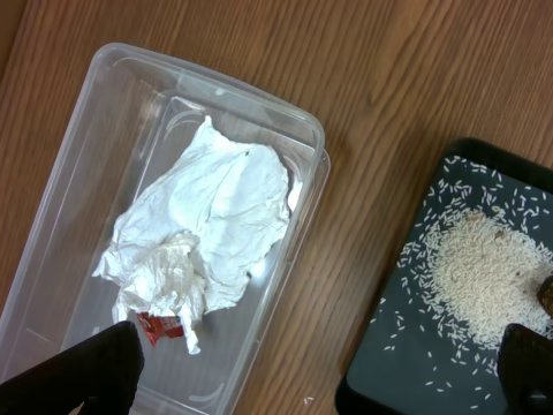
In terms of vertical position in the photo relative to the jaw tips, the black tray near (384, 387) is further down.
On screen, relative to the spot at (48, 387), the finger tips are higher.
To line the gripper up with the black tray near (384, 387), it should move 0.063m right and 0.242m down.
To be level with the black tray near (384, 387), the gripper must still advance 0.186m.
